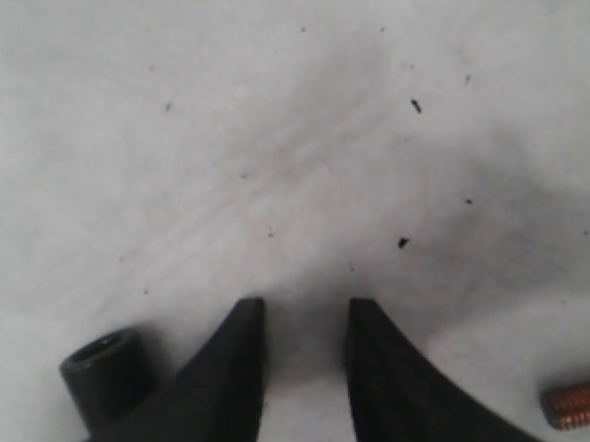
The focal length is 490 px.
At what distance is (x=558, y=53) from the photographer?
0.110 metres

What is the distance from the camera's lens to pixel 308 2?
0.106 m

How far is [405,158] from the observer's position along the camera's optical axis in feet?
0.373

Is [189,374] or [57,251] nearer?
[189,374]

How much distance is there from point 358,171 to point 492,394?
67 millimetres

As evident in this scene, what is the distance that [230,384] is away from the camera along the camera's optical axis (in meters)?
0.081

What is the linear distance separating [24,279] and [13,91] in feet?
0.140

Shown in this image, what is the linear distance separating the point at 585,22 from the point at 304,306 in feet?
0.303

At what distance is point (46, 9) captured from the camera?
0.104m

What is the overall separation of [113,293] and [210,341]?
0.035 metres

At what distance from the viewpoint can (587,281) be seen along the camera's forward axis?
0.122m

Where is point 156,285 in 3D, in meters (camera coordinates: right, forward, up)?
(-0.033, 0.117, -0.015)

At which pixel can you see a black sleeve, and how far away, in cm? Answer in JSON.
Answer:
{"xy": [106, 376], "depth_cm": 10.8}

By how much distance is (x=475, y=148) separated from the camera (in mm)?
114

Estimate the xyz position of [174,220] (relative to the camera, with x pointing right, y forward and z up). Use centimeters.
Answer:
(-2.8, 11.4, 0.0)

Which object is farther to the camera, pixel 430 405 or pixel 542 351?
pixel 542 351

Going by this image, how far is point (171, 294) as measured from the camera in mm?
118

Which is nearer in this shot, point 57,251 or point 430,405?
point 430,405
